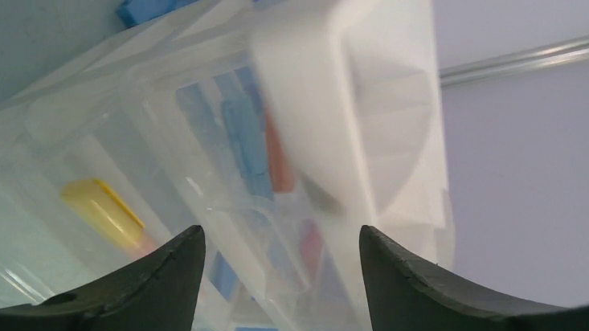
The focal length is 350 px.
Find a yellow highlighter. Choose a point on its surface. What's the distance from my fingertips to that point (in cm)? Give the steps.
Where the fingertips would meet: at (284, 235), depth ~ 14.9 cm
Yellow highlighter: at (94, 200), depth ~ 16.8 cm
Forward = object depth - fingertip depth = 16.8 - 14.9 = 1.9 cm
Right of the fingertips ~ -9.3 cm
Down from the fingertips ~ -1.5 cm
Straight-line distance = sqrt(forward**2 + right**2 + down**2) = sqrt(1.9**2 + (-9.3)**2 + (-1.5)**2) = 9.6 cm
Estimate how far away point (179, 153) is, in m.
0.167
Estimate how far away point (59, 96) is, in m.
0.177
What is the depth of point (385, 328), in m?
0.122
